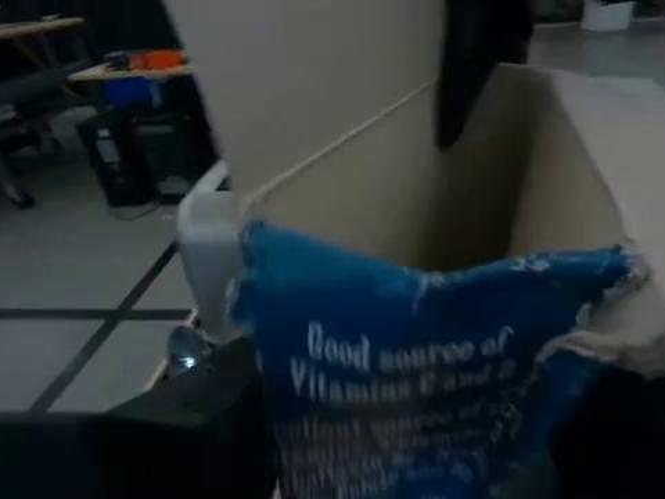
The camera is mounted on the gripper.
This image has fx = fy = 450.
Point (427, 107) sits 6.8 inches from the camera.
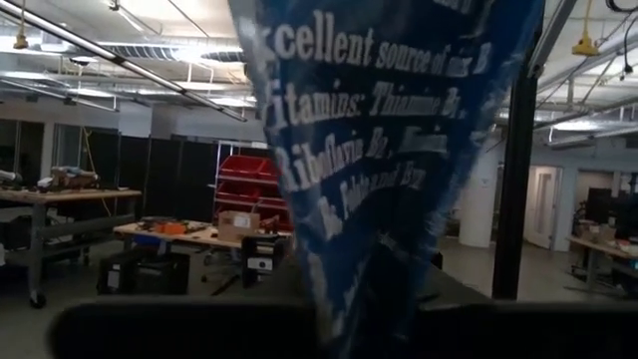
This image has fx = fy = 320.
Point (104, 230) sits 141.0 inches from the camera.
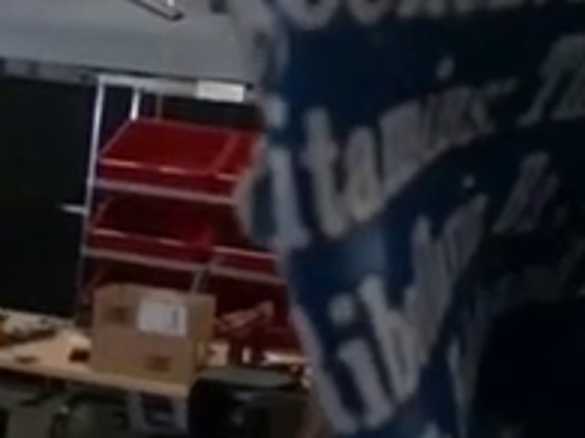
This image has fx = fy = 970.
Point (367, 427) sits 2.4 inches from the camera.
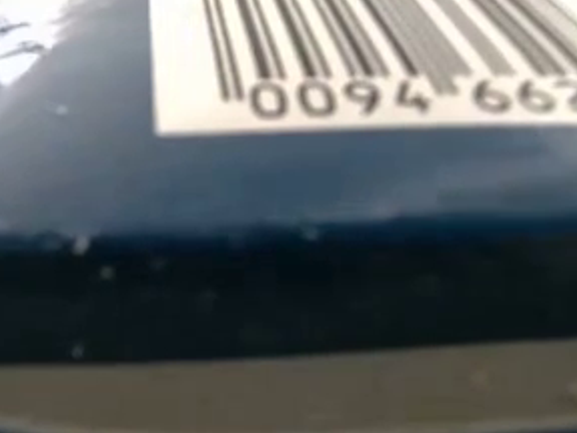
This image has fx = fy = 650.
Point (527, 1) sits 3.1 inches from the camera.
